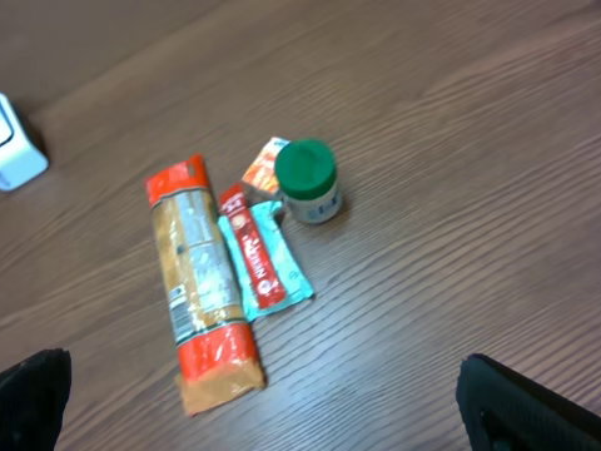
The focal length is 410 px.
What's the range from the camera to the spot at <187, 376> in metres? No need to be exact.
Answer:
0.41
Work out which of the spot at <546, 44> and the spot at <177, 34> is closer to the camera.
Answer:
spot at <546, 44>
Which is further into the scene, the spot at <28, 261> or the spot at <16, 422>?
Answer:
spot at <28, 261>
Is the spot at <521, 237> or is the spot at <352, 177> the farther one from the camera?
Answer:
spot at <352, 177>
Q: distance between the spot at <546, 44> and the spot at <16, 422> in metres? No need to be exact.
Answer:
0.64
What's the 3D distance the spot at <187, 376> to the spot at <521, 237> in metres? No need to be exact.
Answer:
0.37
